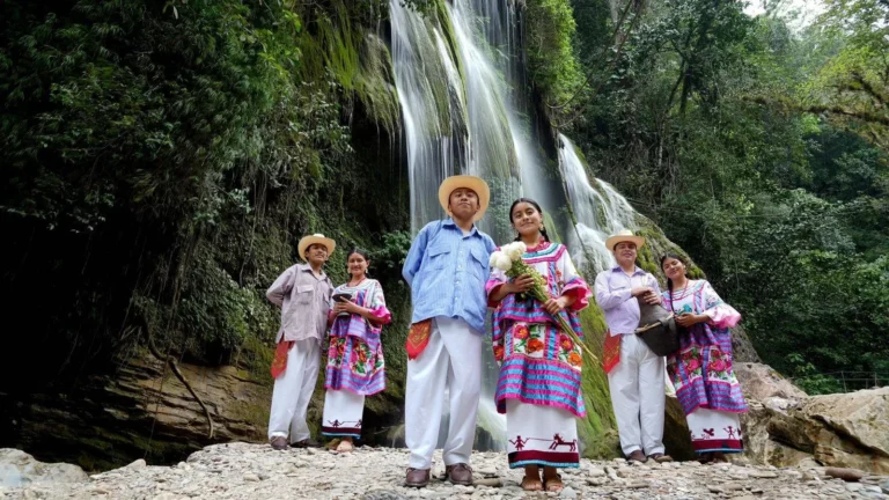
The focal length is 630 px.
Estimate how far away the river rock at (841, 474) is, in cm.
345.1
